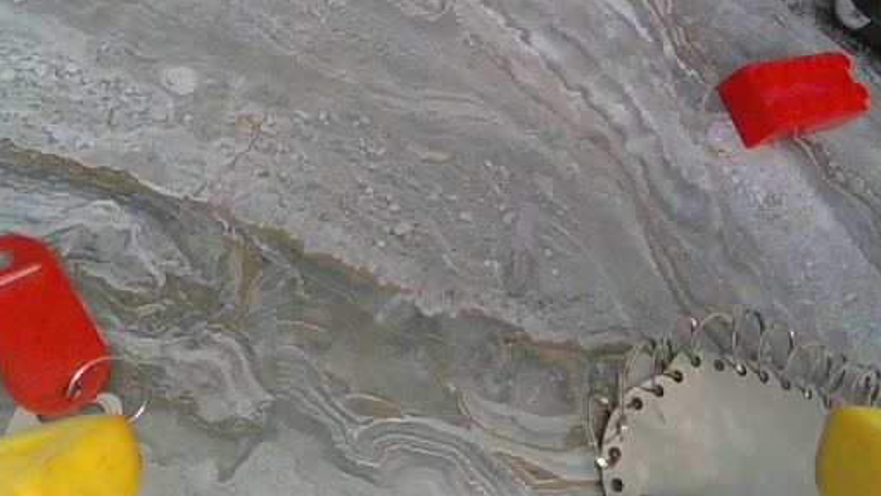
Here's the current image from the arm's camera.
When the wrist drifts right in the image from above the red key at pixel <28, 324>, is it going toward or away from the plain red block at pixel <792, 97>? Toward
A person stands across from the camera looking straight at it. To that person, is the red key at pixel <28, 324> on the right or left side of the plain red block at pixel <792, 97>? Right
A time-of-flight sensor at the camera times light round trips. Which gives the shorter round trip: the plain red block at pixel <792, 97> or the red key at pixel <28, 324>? The red key
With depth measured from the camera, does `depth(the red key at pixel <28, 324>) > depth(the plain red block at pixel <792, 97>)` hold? No
